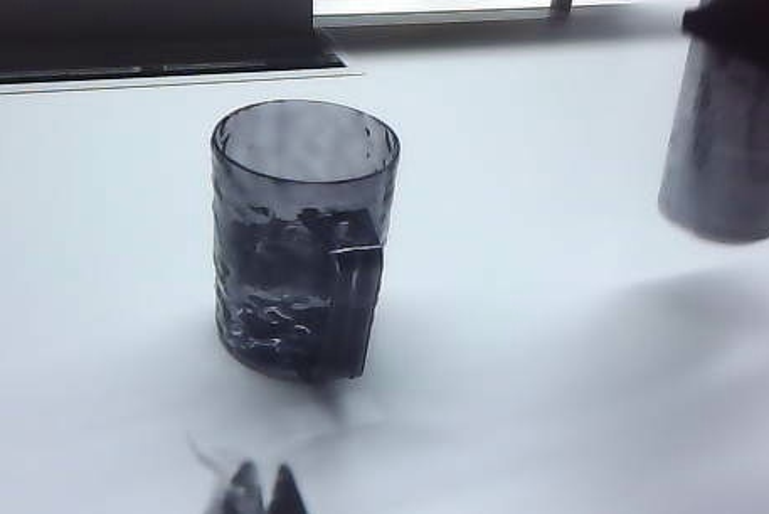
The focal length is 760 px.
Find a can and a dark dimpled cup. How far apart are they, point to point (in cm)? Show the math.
Can: pixel (734, 118), depth ≈ 34.2 cm
Dark dimpled cup: pixel (296, 230), depth ≈ 28.8 cm
Difference across the image ≈ 19.8 cm
Depth difference = 34.2 - 28.8 = 5.4 cm
Distance = √(difference across the image² + depth difference²) = √(19.8² + 5.4²) = 20.5 cm
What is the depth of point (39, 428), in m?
0.292
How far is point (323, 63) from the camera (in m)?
0.652
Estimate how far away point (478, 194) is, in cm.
47.8
